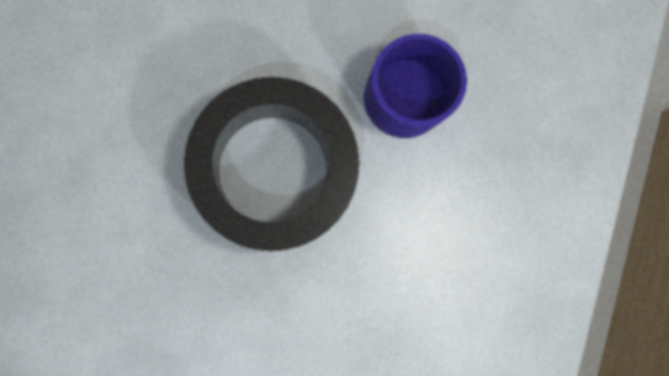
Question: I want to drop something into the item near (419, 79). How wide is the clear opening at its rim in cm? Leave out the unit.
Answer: 5.3

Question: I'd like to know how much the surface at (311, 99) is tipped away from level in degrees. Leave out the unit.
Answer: 0

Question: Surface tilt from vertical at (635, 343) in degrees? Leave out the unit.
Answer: 0

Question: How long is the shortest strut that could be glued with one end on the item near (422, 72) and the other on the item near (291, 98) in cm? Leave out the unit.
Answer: 2.1

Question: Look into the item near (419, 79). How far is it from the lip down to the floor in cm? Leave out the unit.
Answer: 4.8

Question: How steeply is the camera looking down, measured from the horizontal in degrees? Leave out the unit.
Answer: 84

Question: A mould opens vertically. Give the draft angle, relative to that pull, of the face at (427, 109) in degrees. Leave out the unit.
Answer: 90

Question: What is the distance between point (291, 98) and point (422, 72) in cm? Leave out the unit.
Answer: 10.5

